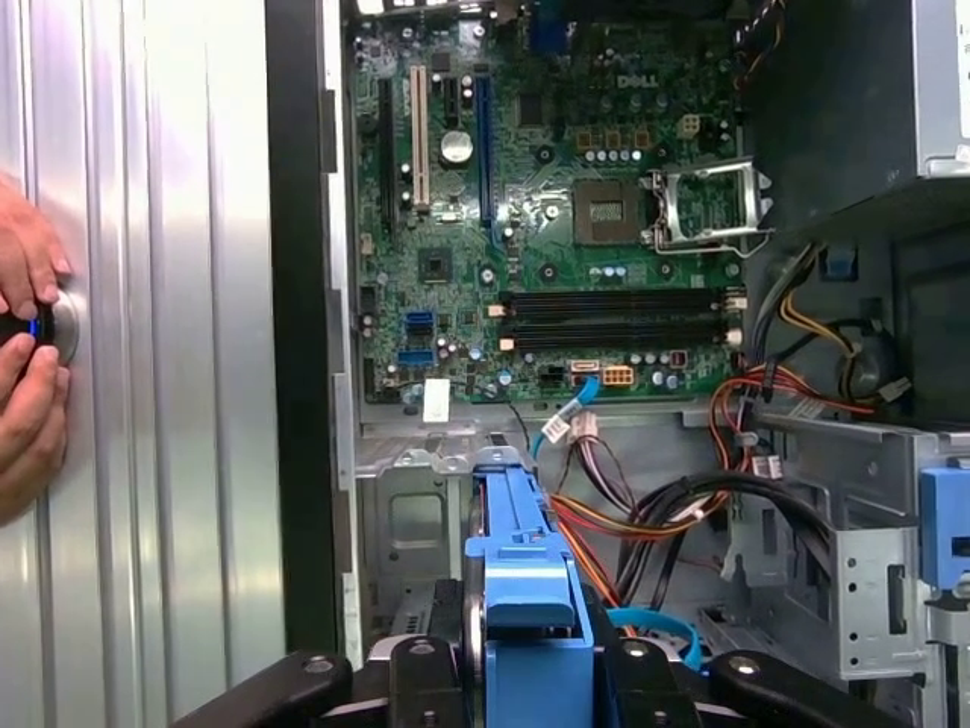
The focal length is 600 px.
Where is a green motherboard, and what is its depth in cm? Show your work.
Pixel: (510, 276)
Endpoints: (546, 38), (550, 398)
Apparent size = sqrt((550 - 546)**2 + (398 - 38)**2) = 360 px
Physical size ~ 22.5 cm
Distance from the camera = focal length * physical size / apparent size = 600 * 22.5 / 360 = 37.5 cm
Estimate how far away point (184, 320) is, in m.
0.39
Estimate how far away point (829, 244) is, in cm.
37.8
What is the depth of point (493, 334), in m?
0.38
